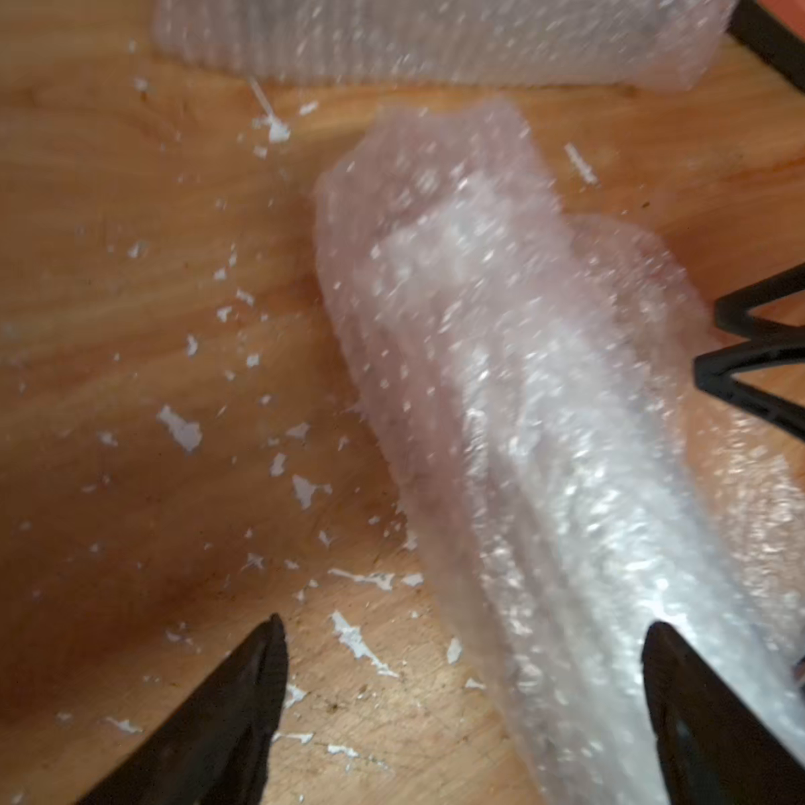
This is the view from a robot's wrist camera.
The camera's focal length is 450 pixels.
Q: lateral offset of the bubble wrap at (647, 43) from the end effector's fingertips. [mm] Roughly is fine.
right: 93
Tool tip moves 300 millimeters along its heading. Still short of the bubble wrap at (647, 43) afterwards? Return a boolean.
False
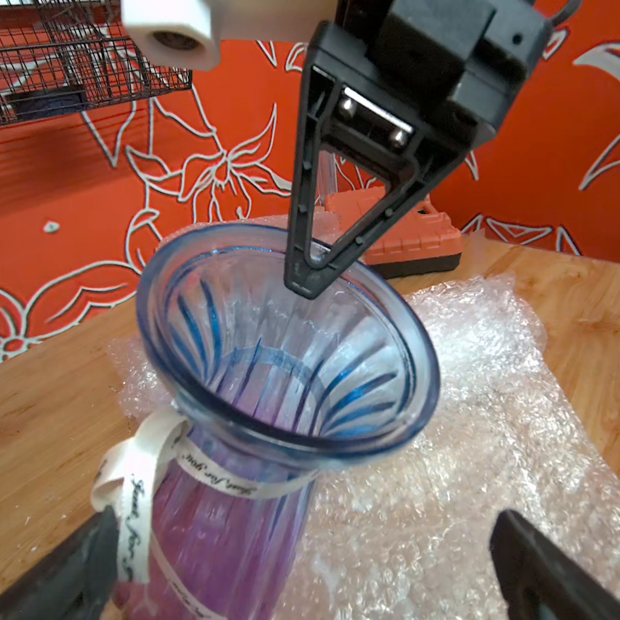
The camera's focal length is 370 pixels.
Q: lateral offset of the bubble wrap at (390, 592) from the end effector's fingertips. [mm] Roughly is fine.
right: 54
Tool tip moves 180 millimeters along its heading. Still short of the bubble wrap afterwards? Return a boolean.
False
